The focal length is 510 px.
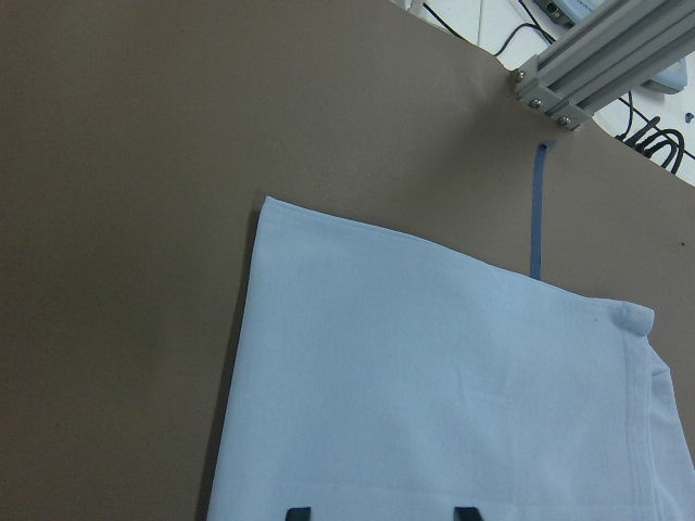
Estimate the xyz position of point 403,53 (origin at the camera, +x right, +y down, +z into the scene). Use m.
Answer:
(0.041, -0.155, 0.373)

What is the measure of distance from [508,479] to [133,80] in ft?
1.029

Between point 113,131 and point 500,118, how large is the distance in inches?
11.19

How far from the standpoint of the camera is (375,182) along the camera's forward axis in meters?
0.325

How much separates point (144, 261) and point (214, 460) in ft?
0.329

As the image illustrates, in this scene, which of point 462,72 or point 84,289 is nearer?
point 84,289

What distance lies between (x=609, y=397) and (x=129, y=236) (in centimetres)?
33.8

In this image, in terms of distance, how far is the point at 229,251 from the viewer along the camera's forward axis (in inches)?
10.52

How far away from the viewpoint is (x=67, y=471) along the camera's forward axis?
0.207 meters

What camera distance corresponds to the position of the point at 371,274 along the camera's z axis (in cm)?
30.3

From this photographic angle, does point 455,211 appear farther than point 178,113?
Yes

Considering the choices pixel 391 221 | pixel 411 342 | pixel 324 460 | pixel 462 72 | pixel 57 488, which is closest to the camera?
pixel 57 488

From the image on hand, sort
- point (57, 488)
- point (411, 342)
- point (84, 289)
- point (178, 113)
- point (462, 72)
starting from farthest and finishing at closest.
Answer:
point (462, 72) > point (411, 342) > point (178, 113) > point (84, 289) > point (57, 488)

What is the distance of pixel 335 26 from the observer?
349 mm

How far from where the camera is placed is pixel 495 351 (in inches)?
12.97

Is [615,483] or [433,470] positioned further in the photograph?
[615,483]

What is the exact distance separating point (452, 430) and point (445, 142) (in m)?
0.198

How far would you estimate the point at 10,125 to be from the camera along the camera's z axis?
235 mm

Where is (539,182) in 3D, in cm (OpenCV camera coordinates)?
(15.2, -6.4, 40.1)

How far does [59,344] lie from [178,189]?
0.094m

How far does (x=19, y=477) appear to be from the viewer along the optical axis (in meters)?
0.199

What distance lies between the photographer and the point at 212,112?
11.28 inches

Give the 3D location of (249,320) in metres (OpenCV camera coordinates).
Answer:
(-0.051, 0.029, 0.260)
